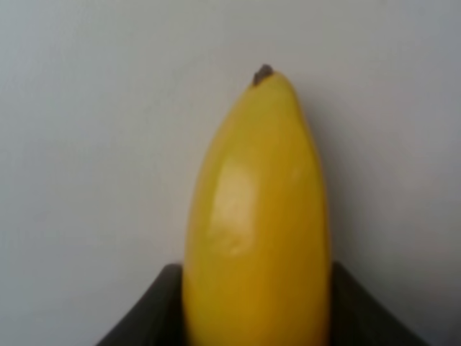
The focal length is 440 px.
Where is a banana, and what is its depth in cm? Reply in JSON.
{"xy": [256, 274], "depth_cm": 7.7}
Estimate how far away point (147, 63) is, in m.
0.11
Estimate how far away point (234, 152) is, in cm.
8.4
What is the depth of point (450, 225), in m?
0.13
